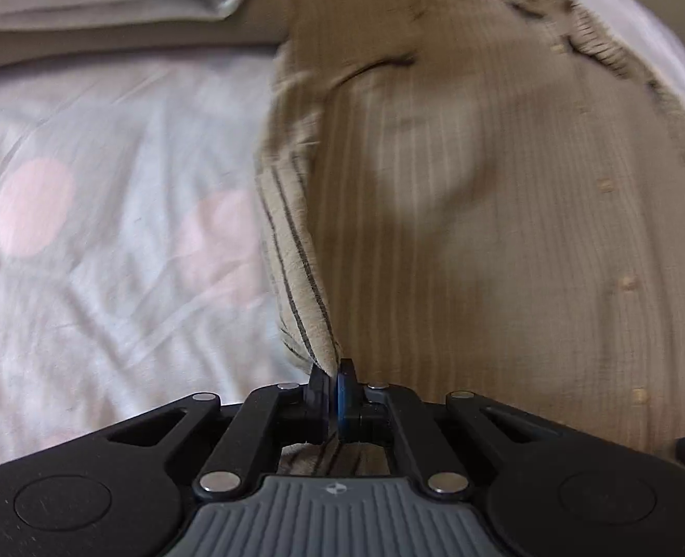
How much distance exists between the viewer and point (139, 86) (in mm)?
243

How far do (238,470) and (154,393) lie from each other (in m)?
0.158

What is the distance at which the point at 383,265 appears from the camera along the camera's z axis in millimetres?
239

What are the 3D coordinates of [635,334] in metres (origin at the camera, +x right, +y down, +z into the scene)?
(0.261, 0.050, 0.269)

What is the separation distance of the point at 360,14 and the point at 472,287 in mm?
257

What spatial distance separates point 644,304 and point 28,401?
490 mm

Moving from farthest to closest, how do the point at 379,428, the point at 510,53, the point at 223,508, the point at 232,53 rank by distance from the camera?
the point at 510,53 > the point at 232,53 > the point at 379,428 > the point at 223,508

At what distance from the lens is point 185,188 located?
0.231 m

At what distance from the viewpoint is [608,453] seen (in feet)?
0.203

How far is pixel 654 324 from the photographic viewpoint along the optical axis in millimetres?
278

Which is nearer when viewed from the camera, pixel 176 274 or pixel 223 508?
pixel 223 508

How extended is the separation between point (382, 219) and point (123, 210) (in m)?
0.169

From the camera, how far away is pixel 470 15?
343mm

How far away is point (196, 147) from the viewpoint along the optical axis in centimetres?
24.0

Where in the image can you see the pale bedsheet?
(74, 242)

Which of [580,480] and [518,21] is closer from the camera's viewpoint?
[580,480]

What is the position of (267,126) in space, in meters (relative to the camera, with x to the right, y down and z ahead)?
(-0.049, -0.100, 0.238)

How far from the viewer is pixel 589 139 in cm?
32.4
